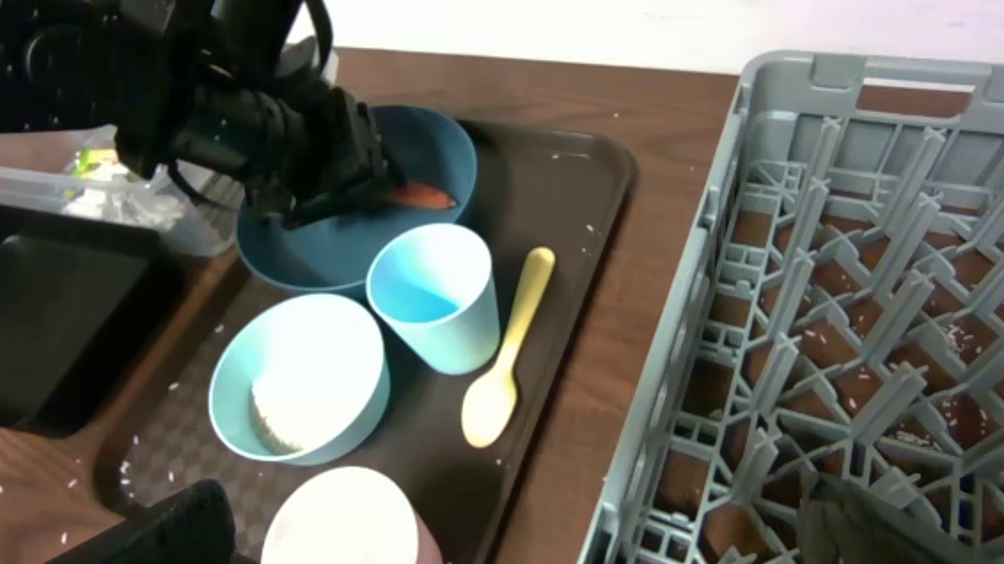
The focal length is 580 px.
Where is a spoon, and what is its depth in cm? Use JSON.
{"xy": [492, 396], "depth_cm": 38.0}
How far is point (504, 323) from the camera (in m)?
0.417
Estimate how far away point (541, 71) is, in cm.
57.6
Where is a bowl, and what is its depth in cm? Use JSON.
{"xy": [309, 344], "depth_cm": 41.0}
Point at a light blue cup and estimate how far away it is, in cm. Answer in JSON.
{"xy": [431, 298], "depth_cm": 39.3}
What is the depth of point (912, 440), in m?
0.314
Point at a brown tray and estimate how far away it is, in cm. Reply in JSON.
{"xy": [554, 176], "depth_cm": 49.1}
